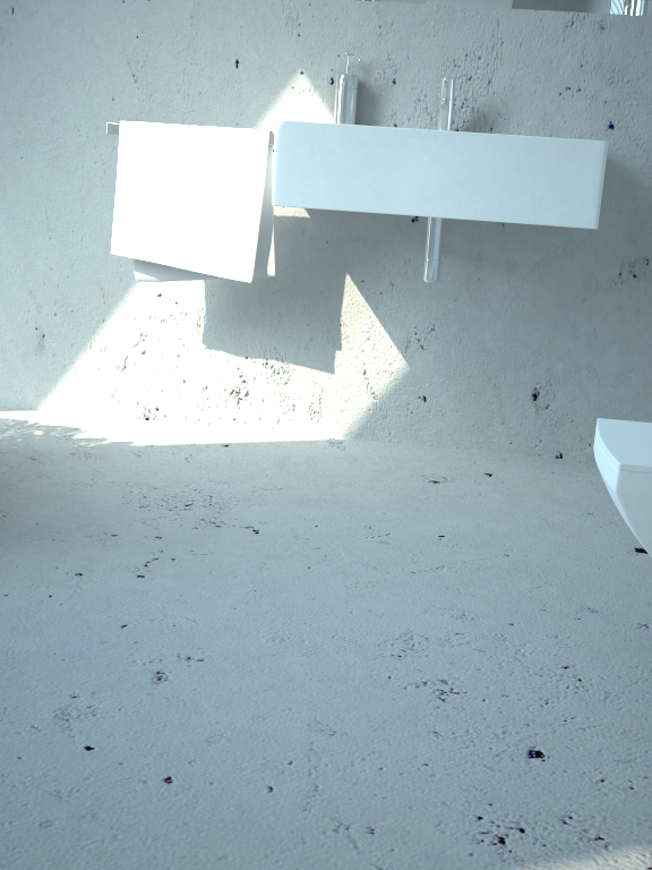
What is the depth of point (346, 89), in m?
2.700
